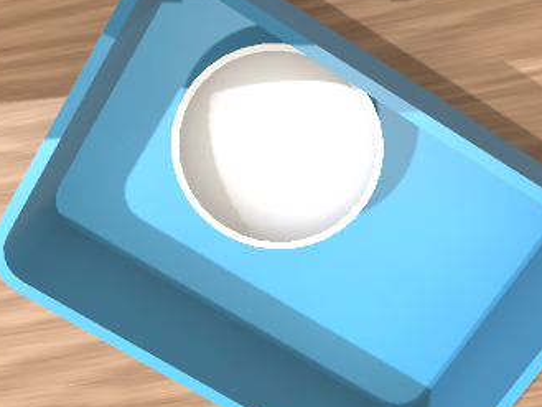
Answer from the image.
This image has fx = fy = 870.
The z-distance from the camera to the spot at pixel column 452, row 4 is 374 mm.
The distance of the spot at pixel column 330, row 287 from the bin at column 335, row 317 is about 16 mm.
Seen from the camera, the bowl at column 275, row 147 lies at a depth of 393 mm.
Going straight from the bowl at column 275, row 147 to the spot at pixel column 368, row 172 covers 46 mm.
The camera is separated from the bin at column 335, row 317 by 422 mm.
The depth gap between the spot at pixel column 330, row 51 and the farther spot at pixel column 368, row 172 is 53 mm.
